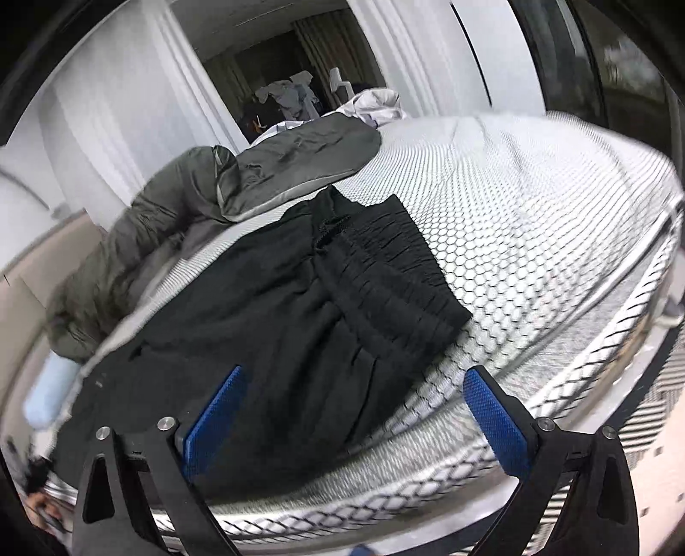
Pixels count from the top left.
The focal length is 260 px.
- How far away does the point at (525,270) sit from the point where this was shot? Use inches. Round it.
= 7
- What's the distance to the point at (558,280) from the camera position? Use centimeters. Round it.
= 15
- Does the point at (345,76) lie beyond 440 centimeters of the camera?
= nope
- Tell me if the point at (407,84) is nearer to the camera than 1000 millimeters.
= nope
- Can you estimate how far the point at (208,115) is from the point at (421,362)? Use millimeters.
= 2200
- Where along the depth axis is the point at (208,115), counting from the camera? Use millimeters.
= 1427
